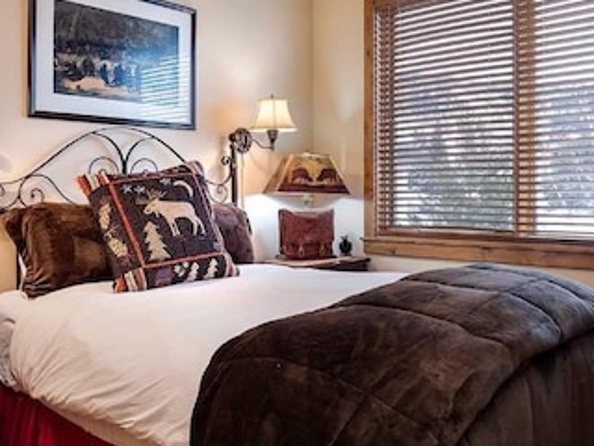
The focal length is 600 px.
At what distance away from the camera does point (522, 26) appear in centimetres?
329

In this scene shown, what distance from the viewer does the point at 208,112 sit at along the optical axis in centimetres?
360

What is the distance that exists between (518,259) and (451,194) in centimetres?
57

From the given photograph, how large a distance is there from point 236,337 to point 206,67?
8.06ft

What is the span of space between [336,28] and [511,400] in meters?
3.31

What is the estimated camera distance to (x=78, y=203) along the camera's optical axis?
9.53 ft

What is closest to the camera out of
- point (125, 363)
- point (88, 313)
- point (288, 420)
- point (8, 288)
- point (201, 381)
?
point (288, 420)

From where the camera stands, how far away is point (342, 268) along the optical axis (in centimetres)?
358

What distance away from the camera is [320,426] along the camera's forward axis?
3.74 feet

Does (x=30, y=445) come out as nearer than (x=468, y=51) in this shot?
Yes

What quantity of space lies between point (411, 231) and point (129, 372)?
250 centimetres

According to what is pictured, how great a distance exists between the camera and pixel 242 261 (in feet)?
10.1

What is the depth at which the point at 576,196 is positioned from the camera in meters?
3.12

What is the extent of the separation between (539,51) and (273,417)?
2.79 metres

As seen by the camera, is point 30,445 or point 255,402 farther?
point 30,445

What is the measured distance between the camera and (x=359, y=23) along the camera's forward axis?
13.2 feet

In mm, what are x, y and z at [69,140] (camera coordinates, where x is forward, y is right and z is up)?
(2965, -1112, 404)

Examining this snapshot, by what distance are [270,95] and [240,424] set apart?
9.82 ft

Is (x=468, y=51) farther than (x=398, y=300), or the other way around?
(x=468, y=51)

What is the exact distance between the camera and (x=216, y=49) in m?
3.64

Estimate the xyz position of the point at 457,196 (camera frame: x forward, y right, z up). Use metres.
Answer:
(3.61, 0.97, 0.16)

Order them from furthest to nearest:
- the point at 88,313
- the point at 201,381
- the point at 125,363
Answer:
the point at 88,313, the point at 125,363, the point at 201,381

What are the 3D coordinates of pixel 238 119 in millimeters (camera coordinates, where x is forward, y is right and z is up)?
(3780, -364, 647)
